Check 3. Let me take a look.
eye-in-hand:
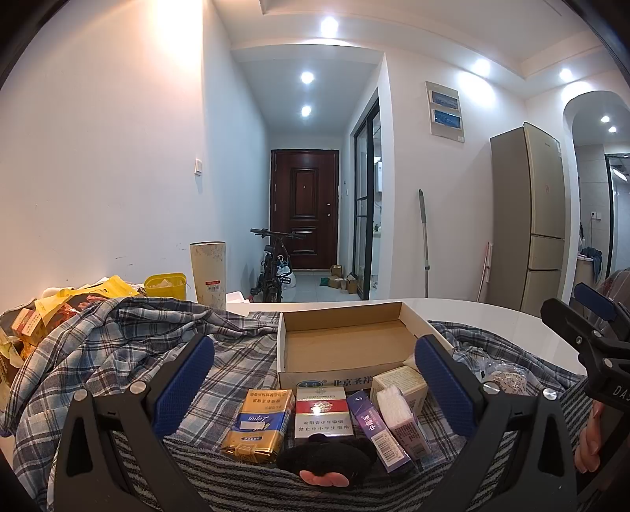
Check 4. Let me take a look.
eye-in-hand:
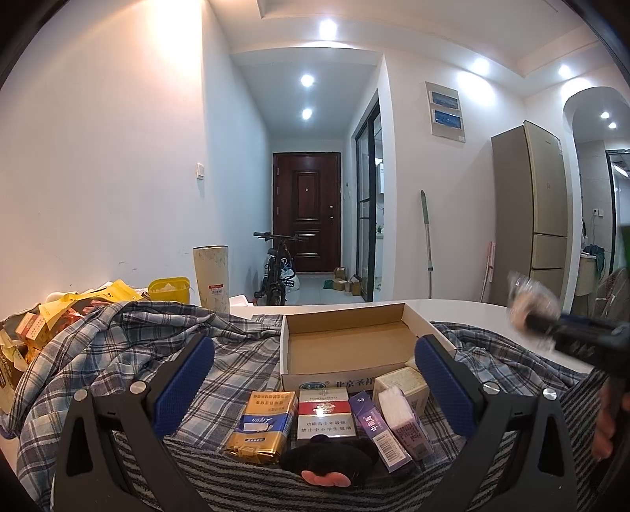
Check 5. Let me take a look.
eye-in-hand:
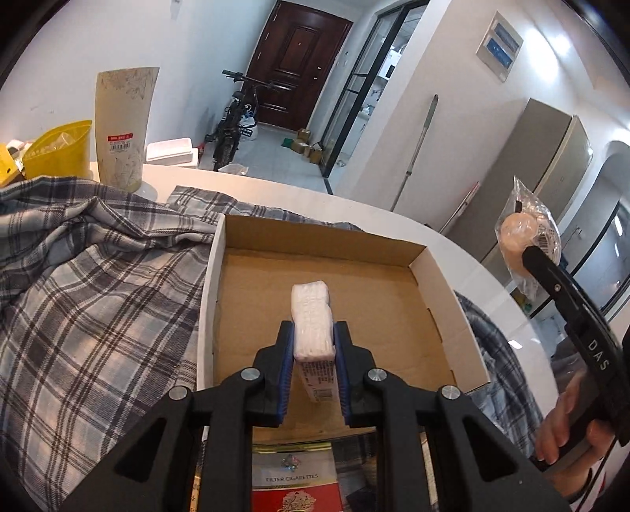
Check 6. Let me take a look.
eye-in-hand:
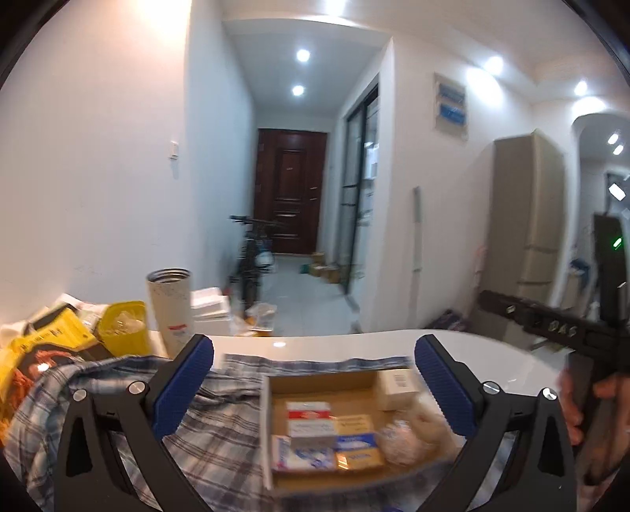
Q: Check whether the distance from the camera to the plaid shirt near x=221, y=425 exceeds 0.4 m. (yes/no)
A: No
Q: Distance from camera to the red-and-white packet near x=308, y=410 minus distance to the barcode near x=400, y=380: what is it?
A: I'd say -0.04 m.
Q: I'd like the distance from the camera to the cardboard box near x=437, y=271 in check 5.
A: Roughly 0.26 m from the viewpoint.
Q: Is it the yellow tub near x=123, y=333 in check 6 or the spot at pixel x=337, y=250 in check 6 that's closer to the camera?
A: The yellow tub near x=123, y=333 in check 6 is closer to the camera.
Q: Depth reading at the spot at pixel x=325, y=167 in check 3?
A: Close to 4.03 m.
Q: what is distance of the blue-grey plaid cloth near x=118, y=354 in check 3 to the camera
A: I'd say 0.25 m.
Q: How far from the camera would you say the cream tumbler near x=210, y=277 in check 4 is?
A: Depth: 0.48 m.
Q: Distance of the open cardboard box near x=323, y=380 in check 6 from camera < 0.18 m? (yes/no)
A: No
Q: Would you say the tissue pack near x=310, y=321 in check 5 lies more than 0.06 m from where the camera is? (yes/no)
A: Yes
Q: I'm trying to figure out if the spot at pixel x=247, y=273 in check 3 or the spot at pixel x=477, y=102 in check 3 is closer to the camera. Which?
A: the spot at pixel x=477, y=102 in check 3
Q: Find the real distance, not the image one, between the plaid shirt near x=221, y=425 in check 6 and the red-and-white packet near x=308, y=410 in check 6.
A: The distance is about 0.13 m.
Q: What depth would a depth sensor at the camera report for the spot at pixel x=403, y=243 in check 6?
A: The depth is 1.52 m.
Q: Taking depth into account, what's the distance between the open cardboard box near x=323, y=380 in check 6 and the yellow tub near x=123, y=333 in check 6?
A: Estimated: 0.34 m.
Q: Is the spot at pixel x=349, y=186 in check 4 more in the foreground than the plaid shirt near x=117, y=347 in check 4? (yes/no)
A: No
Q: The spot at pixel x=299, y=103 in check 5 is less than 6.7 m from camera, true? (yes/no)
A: Yes
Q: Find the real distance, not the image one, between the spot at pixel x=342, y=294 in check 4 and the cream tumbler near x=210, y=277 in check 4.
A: They're about 2.75 m apart.
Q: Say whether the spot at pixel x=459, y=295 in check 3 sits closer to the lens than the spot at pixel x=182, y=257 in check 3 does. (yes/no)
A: No
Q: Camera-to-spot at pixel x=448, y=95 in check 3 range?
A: Estimated at 1.37 m.
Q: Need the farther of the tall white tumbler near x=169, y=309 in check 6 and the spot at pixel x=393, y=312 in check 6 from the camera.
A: The spot at pixel x=393, y=312 in check 6 is further away.
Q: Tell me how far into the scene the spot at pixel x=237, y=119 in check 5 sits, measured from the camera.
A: I'd say 1.88 m.
